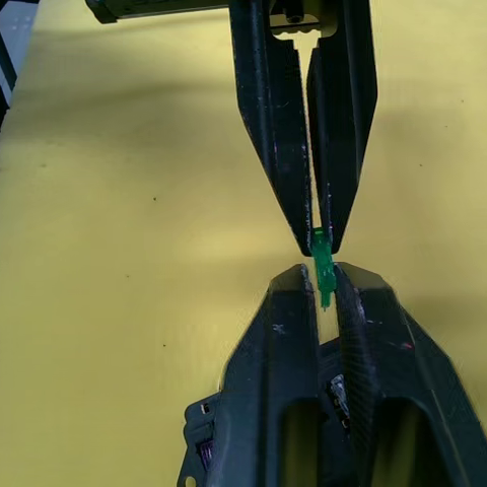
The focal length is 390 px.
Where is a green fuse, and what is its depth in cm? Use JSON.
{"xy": [327, 281], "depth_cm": 9.3}
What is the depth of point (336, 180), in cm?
9.6
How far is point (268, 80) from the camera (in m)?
0.092
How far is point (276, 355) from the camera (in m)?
0.065
